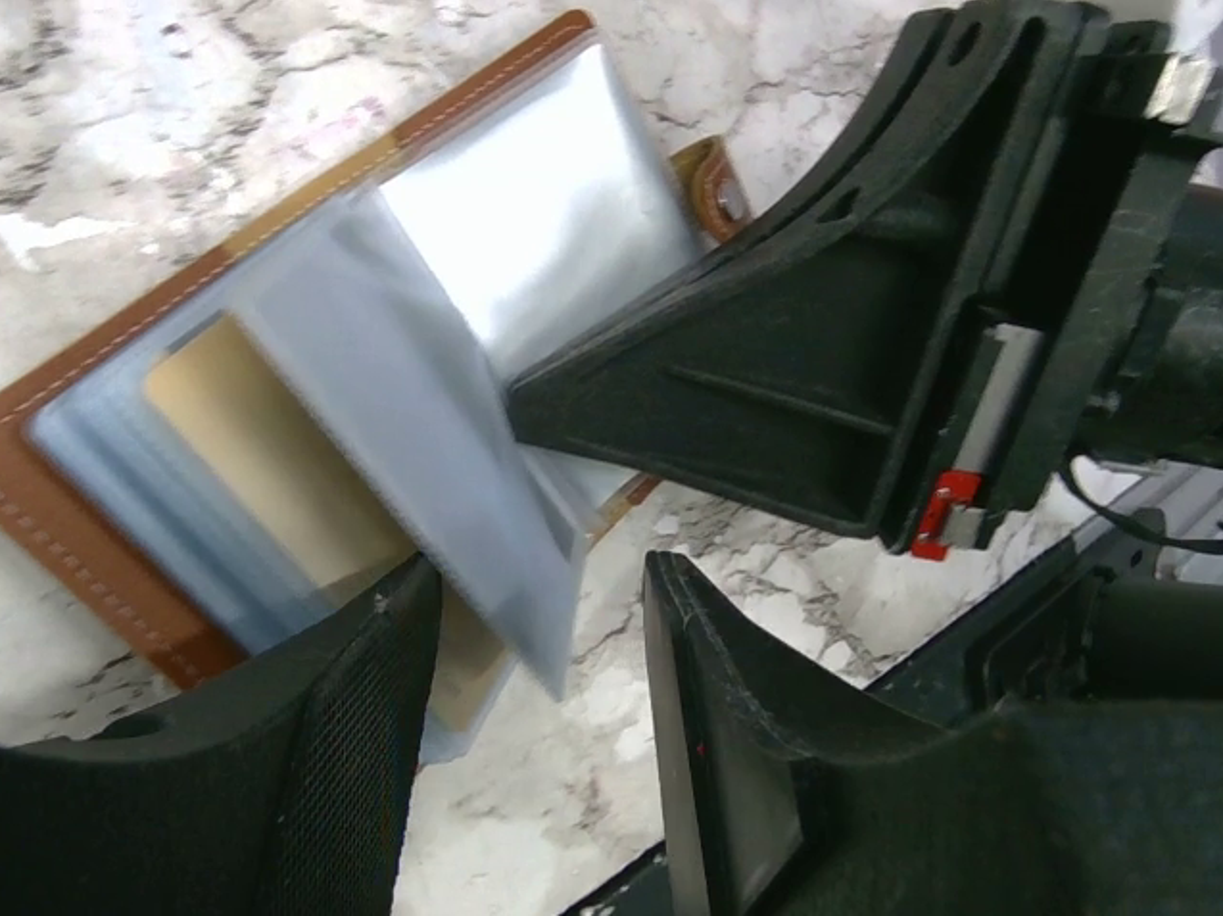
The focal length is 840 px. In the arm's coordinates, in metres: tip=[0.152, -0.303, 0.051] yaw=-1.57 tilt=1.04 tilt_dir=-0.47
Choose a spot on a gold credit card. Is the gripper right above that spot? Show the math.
Gold credit card: at (271, 446)
Spot straight below the gripper: (505, 563)
Offset right in the picture ≈ -0.039 m
Offset up in the picture ≈ 0.022 m
Picture right, in the arm's axes = (cos(yaw), sin(yaw)) = (cos(-1.57), sin(-1.57)) = (0.001, -1.000)
Picture up, in the arm's axes = (-sin(yaw), cos(yaw)) = (1.000, 0.001)
Move = offset right * picture right + offset up * picture up = -0.039 * (0.001, -1.000) + 0.022 * (1.000, 0.001) = (0.022, 0.039) m
Target = tip + move = (0.152, -0.303) + (0.022, 0.039) = (0.174, -0.264) m
Distance to move = sqrt(0.022^2 + 0.039^2) = 0.045 m
Lined up (within 0.02 m)? 0.045 >= 0.02, so no
